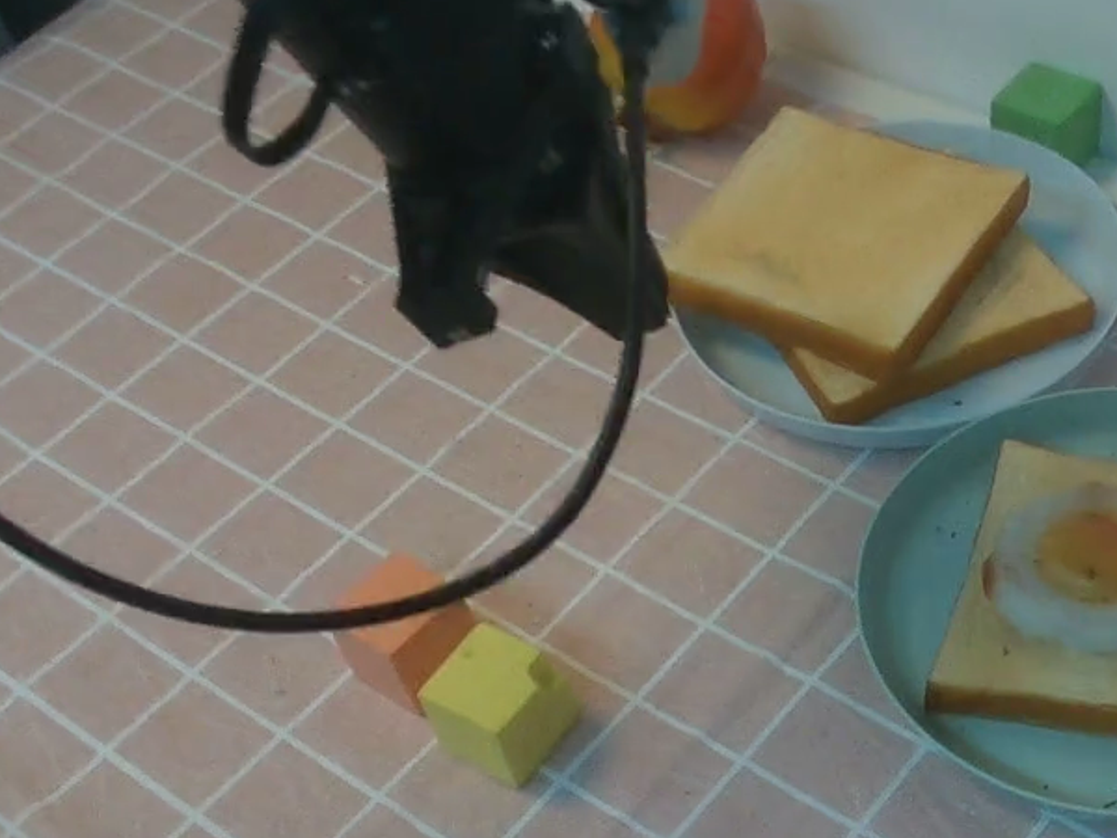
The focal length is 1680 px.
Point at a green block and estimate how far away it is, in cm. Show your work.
Location: (1047, 108)
Opposite edges: (1004, 85), (1104, 131)
Span in pixels = sqrt((1104 - 1004)**2 + (131 - 85)**2) = 110 px
Actual span ~ 4.8 cm
Distance = focal length * actual span / span in pixels = 1680 * 4.8 / 110 = 73.3 cm
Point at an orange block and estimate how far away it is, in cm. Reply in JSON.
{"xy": [382, 654], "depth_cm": 57.5}
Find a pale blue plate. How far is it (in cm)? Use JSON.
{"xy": [1086, 218], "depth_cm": 70.9}
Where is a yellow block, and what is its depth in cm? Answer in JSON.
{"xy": [497, 702], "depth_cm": 55.5}
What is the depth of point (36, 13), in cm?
109.1
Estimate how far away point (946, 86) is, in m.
0.787
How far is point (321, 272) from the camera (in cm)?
76.4
